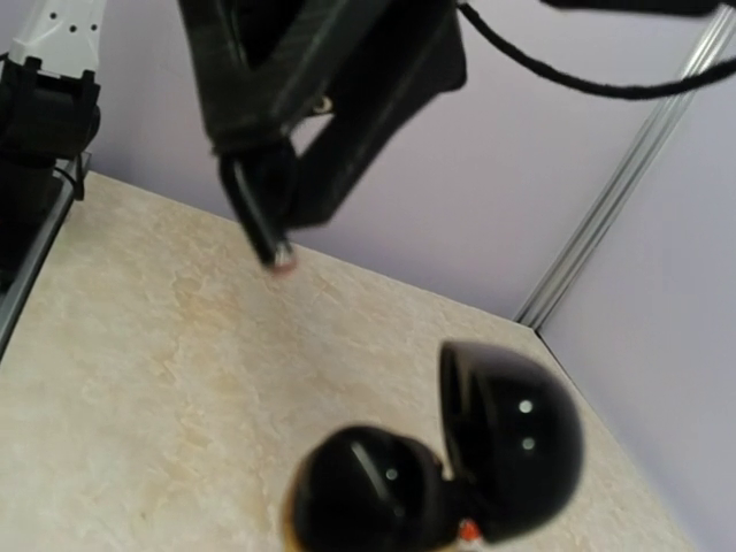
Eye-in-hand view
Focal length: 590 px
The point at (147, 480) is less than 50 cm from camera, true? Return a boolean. True
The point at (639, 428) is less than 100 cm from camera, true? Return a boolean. True
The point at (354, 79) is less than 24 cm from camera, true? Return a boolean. True
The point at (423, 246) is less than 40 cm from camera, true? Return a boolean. False
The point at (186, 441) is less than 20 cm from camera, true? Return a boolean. False
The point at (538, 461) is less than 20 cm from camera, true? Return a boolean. True
